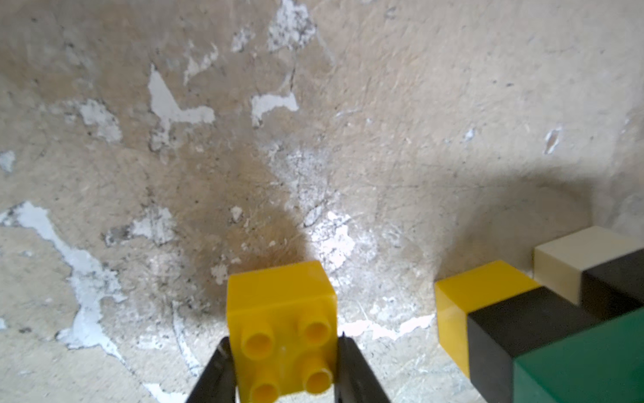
Input: What's the range from the camera to the surface at (53, 307)?
Output: 91 millimeters
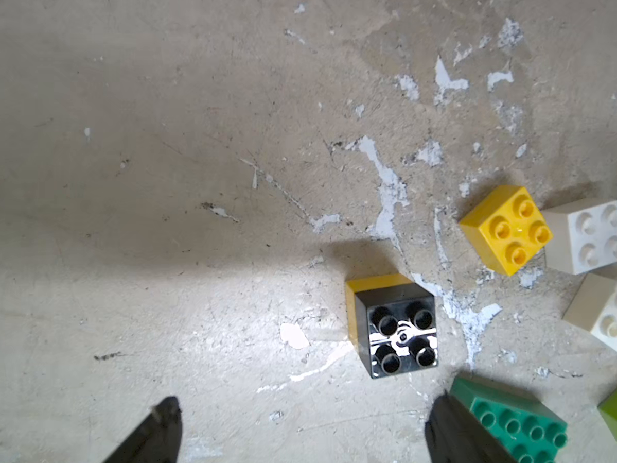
Input: What's the range from the camera to the surface at (468, 330)?
Output: 203 millimeters
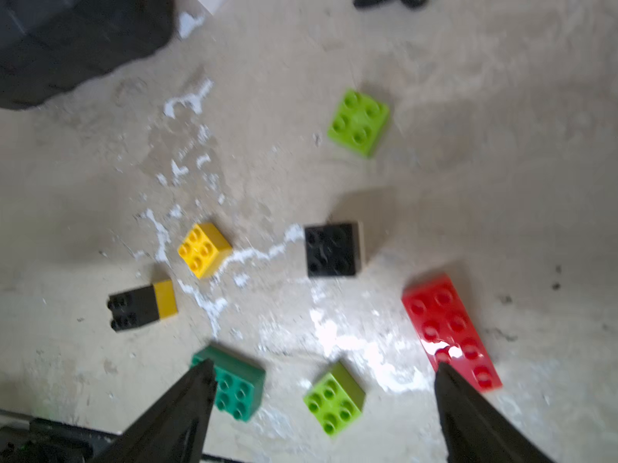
Input: What's the range from the camera to the surface at (89, 57)?
Output: 243 millimeters
